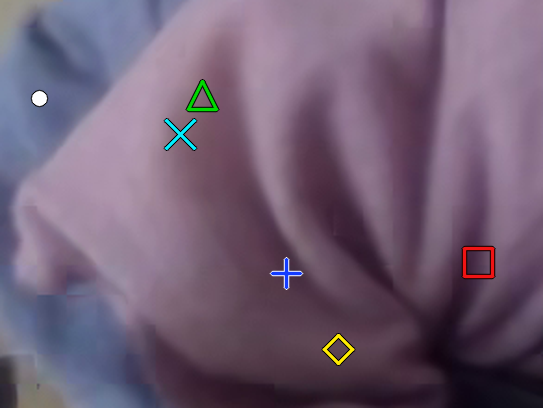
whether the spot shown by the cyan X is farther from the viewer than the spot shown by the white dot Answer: no
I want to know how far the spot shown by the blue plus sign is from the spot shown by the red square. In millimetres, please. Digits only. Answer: 28
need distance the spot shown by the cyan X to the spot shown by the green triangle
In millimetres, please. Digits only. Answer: 7
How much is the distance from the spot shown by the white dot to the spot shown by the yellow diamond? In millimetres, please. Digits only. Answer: 84
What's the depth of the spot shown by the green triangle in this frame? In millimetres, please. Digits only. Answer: 94
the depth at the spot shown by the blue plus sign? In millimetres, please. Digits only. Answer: 90
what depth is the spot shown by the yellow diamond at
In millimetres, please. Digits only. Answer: 89
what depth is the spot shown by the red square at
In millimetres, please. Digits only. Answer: 88
